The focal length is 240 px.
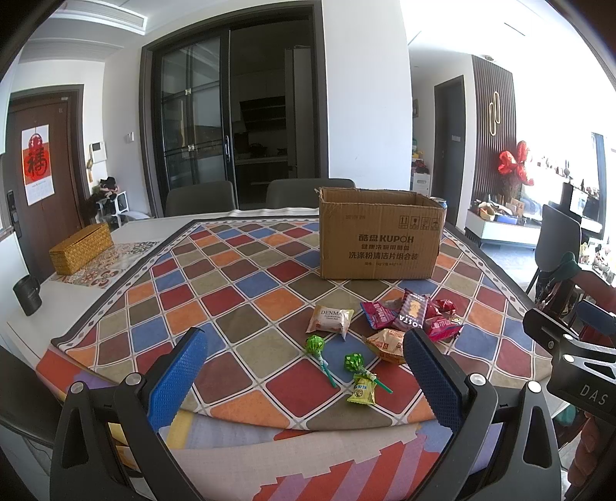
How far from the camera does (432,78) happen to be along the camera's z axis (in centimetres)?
239.6

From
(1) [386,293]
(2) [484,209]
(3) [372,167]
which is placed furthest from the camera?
(2) [484,209]

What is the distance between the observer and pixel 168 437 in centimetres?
17.2

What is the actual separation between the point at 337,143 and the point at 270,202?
818 mm

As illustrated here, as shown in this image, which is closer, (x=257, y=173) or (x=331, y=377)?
(x=331, y=377)

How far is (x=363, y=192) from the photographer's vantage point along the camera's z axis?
497 millimetres

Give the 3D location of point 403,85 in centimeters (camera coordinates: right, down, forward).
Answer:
(66.9, -119.6, 117.4)

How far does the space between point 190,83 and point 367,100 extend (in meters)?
1.37

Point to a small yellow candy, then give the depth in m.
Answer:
(362, 392), 0.222 m

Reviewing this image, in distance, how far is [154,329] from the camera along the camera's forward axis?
1.069 ft

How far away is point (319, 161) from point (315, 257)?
1176 millimetres

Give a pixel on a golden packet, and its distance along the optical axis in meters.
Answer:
(386, 342), 0.257 meters

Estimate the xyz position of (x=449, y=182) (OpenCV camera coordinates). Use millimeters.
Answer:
(2071, -1144, 2814)

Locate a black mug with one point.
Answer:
(27, 296)

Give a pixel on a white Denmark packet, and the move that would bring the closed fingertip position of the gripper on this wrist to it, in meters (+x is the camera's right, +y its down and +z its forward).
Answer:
(329, 320), offset (0.034, 0.045, 0.186)

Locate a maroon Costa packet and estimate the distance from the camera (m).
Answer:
(412, 313), 0.306 m

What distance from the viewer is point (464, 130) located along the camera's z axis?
2.11 m

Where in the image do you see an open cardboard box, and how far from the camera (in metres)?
[380, 239], 0.396 metres

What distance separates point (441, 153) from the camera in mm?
2875

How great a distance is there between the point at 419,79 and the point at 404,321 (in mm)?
4303

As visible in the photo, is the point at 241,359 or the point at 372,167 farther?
the point at 372,167

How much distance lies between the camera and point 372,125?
4.397 ft

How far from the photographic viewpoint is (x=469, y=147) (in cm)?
199.4
